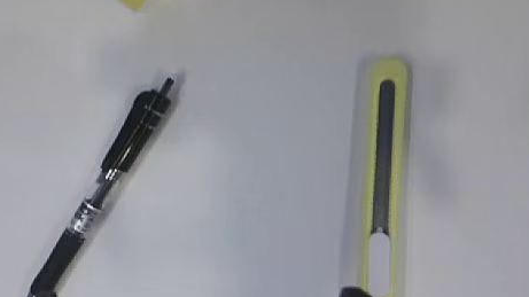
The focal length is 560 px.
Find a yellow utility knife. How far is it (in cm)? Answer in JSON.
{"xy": [388, 72], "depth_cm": 24.5}
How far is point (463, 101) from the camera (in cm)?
24.2
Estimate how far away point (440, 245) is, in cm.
24.8
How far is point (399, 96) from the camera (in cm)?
24.5
